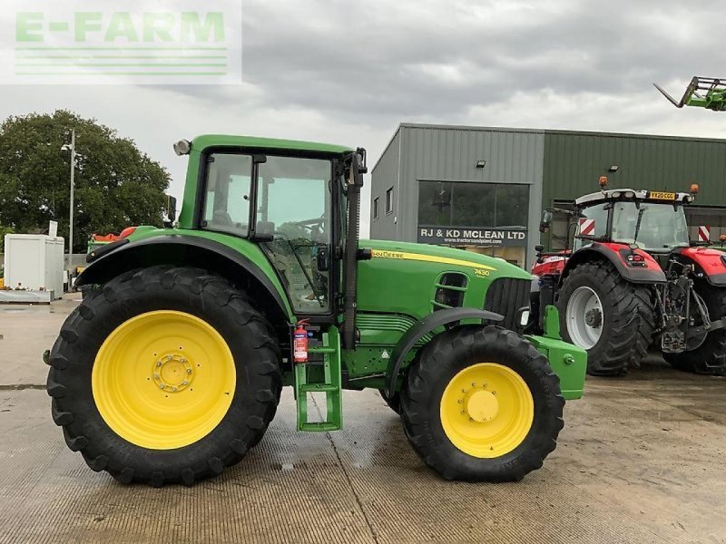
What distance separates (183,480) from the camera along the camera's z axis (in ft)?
10.6

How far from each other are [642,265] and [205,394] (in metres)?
5.05

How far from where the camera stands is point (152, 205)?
37469mm

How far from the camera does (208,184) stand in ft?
11.7

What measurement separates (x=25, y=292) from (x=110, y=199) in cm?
2286

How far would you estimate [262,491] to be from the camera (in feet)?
10.6

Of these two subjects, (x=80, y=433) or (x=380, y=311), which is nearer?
(x=80, y=433)

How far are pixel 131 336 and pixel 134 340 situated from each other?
0.12 ft

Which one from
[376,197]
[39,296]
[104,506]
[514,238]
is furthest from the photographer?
[376,197]

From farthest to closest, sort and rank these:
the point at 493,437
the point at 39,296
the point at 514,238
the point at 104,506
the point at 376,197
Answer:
the point at 376,197 → the point at 514,238 → the point at 39,296 → the point at 493,437 → the point at 104,506

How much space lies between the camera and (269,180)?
3602 mm

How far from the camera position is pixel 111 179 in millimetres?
36688

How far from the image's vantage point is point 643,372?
23.2 feet

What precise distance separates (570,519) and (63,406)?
284 centimetres

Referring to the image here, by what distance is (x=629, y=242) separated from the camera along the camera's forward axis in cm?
719

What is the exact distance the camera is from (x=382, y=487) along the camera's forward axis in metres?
3.33

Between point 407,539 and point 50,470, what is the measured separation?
2.26 metres

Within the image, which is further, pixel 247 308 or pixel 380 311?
pixel 380 311

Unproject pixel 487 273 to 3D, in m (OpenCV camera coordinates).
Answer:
(0.88, 0.01, 4.02)

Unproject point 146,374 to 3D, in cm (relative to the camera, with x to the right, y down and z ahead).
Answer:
(-131, 62, 343)

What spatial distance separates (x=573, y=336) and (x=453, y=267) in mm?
3917

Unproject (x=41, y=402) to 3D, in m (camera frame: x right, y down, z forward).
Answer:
(-2.90, 1.17, 5.11)
